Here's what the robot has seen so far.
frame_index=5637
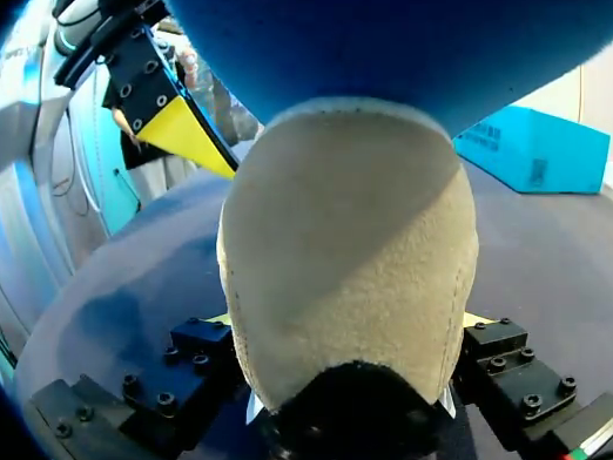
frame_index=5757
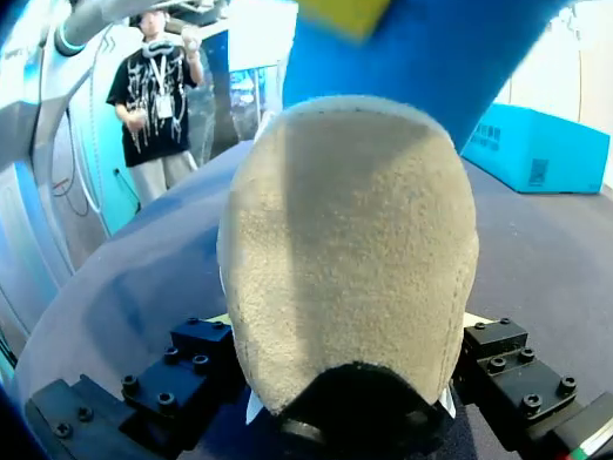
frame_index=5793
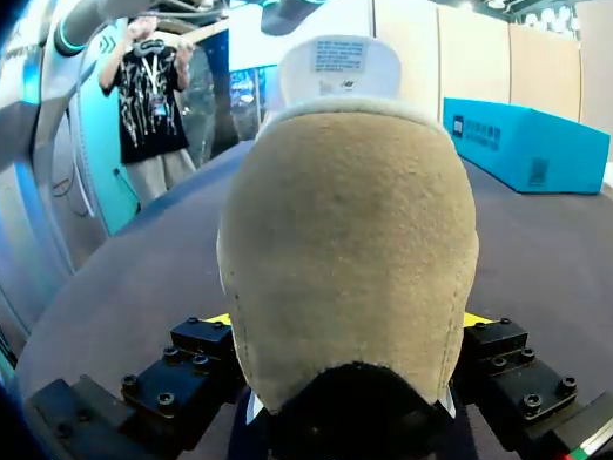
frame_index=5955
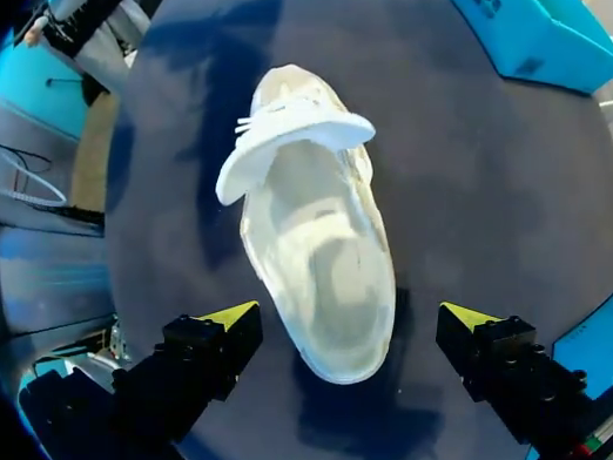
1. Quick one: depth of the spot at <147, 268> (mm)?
286 millimeters.
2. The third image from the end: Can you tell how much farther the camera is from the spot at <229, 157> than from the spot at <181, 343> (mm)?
560 millimeters.
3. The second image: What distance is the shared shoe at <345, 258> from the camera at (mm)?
55 millimeters.
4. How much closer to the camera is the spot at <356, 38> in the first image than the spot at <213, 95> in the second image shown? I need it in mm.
1911 millimeters.
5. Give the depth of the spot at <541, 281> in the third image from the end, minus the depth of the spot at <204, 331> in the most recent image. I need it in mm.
54 millimeters.
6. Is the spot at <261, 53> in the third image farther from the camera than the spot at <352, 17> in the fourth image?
Yes.
